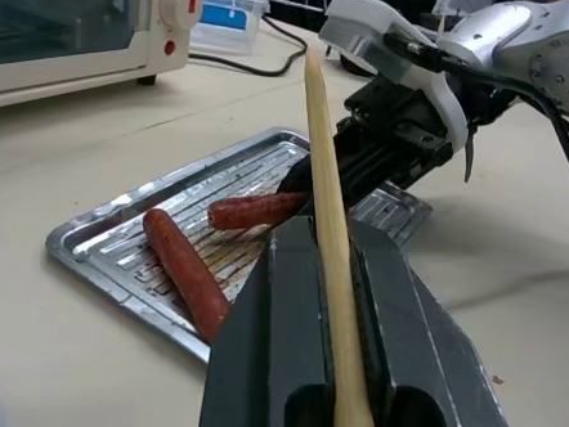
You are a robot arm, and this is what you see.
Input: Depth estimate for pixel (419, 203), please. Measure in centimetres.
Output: 36.8 centimetres
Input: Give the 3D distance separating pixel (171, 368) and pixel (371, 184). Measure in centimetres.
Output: 16.4 centimetres
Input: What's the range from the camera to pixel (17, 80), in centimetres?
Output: 34.0 centimetres
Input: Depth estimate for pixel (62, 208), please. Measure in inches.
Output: 11.1 inches
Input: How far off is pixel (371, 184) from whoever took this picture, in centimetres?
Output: 30.9 centimetres
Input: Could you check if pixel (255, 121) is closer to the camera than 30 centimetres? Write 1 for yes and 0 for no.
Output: 0
